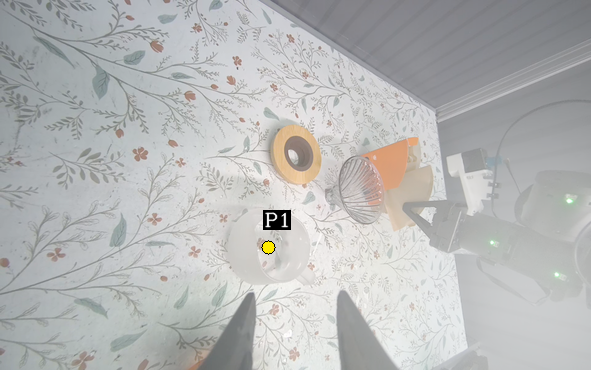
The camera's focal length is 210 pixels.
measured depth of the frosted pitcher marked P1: 13.1 inches
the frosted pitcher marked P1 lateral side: left
